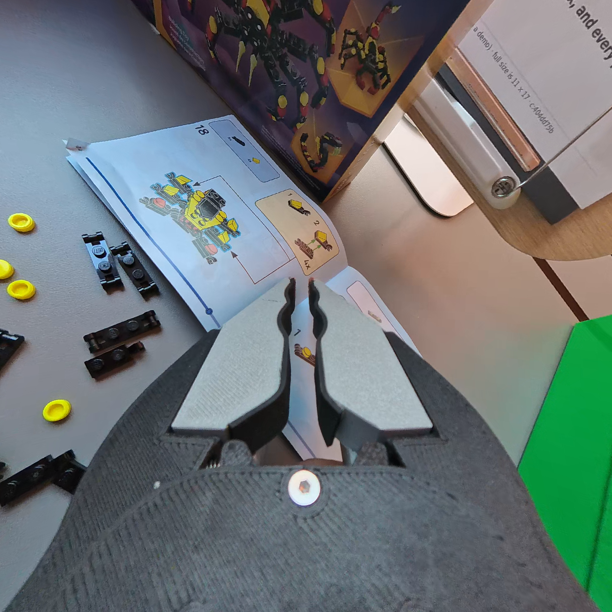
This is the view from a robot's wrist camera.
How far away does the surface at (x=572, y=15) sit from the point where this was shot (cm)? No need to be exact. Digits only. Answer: 13
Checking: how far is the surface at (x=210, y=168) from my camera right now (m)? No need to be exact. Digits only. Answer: 0.15
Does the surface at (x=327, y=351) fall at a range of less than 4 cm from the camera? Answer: No
